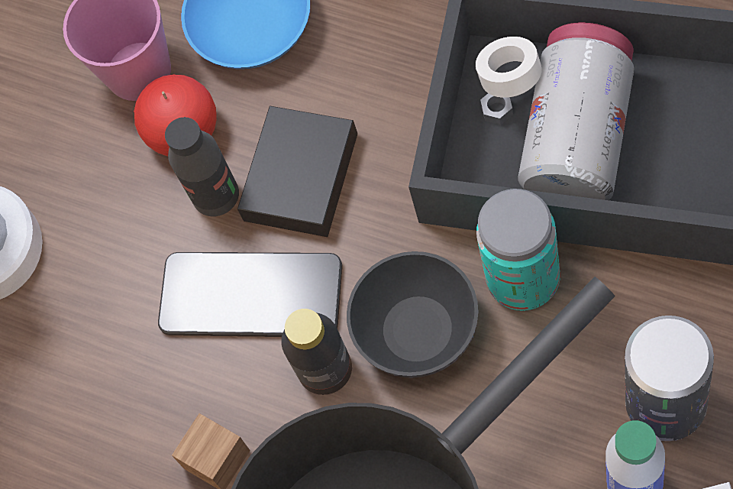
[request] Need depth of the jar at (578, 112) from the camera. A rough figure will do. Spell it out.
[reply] One hundred forty centimetres
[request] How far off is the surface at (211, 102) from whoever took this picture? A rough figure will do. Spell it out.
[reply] One hundred fifty centimetres
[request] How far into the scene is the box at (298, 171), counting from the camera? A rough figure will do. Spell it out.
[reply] One hundred forty-eight centimetres
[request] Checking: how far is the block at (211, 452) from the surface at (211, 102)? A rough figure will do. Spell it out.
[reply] Thirty-two centimetres
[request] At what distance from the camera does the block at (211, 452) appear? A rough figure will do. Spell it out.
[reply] One hundred thirty-eight centimetres
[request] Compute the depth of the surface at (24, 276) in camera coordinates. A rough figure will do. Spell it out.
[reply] One hundred fifty centimetres
